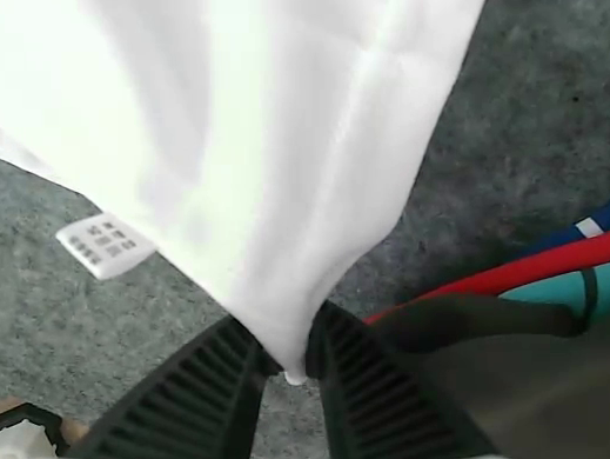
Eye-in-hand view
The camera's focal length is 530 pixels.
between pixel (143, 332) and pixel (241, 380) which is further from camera pixel (143, 332)
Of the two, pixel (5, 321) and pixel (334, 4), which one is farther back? pixel (5, 321)
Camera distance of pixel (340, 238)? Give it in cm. 13.9
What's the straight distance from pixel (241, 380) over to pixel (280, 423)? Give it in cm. 15.3
